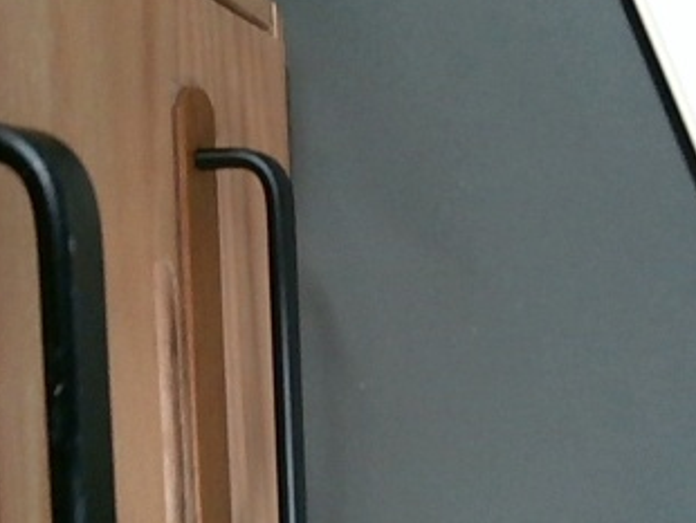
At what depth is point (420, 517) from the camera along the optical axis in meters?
0.427

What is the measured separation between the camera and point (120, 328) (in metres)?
0.228

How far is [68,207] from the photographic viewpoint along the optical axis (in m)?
0.138

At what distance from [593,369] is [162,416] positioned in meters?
0.224

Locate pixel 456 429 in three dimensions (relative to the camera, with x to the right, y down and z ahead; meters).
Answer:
(0.051, 0.081, 0.420)

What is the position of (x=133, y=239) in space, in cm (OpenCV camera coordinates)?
(-6.0, -0.6, 24.0)

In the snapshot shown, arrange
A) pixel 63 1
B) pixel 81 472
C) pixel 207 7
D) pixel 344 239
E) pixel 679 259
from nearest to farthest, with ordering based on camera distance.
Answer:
pixel 81 472, pixel 63 1, pixel 207 7, pixel 679 259, pixel 344 239

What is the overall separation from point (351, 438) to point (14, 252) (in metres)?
0.280

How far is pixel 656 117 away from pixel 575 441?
15.1 cm

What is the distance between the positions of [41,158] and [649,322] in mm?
321

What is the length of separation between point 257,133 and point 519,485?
8.13 inches

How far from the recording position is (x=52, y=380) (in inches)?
5.41

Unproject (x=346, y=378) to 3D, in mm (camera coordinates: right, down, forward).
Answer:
(-1, 58, 430)

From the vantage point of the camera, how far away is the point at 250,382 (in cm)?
33.2

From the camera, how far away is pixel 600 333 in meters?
0.403

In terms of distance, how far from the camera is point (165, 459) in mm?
257

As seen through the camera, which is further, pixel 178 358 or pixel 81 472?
pixel 178 358

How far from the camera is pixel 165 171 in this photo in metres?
0.264

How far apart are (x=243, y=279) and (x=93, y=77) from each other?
12.3 centimetres

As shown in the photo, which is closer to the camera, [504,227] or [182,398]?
[182,398]

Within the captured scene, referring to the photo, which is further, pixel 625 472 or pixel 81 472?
pixel 625 472

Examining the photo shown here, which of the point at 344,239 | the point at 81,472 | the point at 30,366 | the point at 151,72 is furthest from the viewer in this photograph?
the point at 344,239

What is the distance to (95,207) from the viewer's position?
0.147 meters
